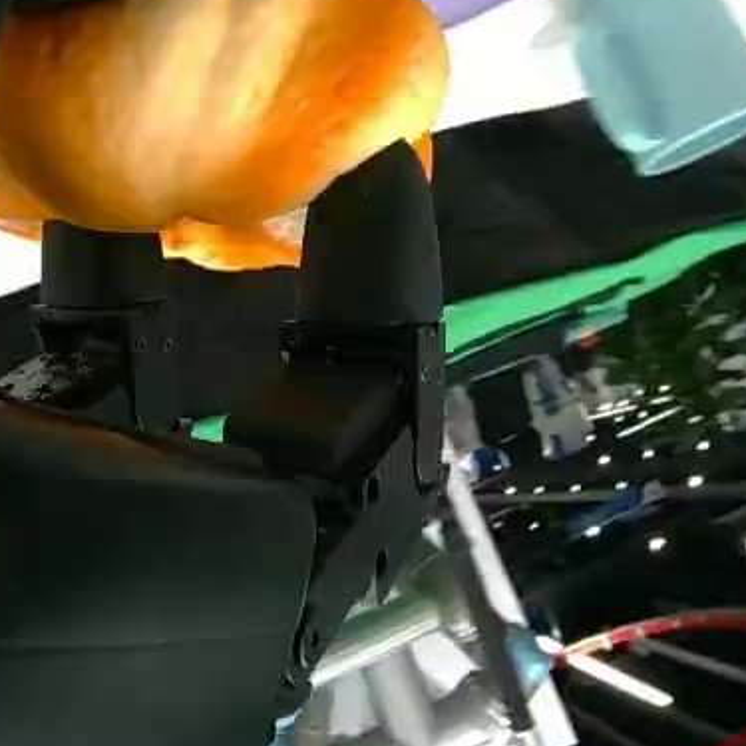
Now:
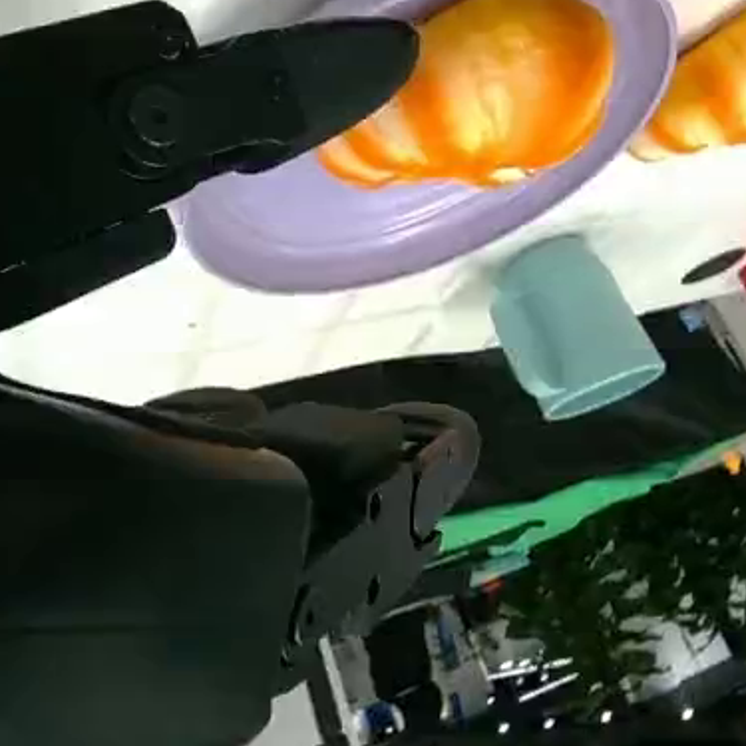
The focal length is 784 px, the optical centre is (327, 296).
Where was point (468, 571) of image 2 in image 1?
[562, 331]
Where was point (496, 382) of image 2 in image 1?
[583, 139]
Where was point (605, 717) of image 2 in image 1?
[702, 446]
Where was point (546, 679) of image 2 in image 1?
[644, 415]
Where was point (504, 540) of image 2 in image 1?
[599, 299]
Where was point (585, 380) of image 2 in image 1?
[686, 128]
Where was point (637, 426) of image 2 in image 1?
[745, 172]
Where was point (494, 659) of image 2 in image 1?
[593, 402]
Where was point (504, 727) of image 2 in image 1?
[604, 459]
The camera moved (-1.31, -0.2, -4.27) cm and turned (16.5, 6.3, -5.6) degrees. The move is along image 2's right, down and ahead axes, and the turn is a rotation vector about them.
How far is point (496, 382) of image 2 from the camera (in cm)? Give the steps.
Match in image 1: (583, 139)
Lens distortion: small
Corrected for the turn = (583, 139) rotated by (-16.5, -6.3, 5.6) degrees = (490, 389)
Parallax in y = 389 - 382 = 7 px, too small to triangulate
Depth by eye ≈ 100.7 cm
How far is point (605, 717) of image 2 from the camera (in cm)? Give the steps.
Match in image 1: (702, 446)
Lens distortion: small
Corrected for the turn = (702, 446) rotated by (-16.5, -6.3, 5.6) degrees = (606, 723)
Parallax in y = 723 - 717 = 6 px, too small to triangulate
Depth by eye ≈ 473.1 cm
